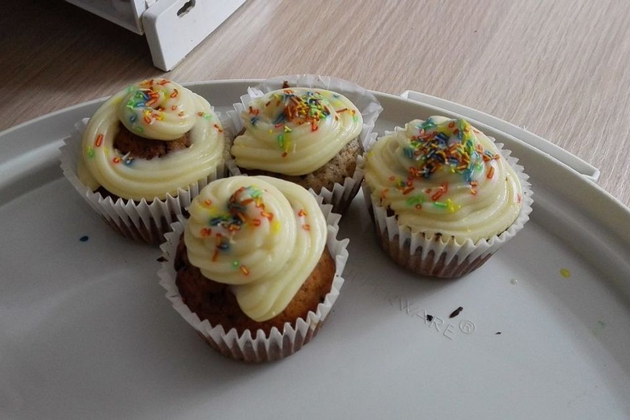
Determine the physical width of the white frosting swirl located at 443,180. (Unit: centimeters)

About 6.4cm.

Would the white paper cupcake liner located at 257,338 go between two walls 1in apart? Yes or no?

no

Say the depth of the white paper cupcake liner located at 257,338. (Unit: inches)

It's 13.0in away.

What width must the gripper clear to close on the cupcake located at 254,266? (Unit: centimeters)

About 6.9cm across.

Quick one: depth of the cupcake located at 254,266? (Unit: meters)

0.318m or so.

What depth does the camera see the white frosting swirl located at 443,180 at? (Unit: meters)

Looks like 0.348m.

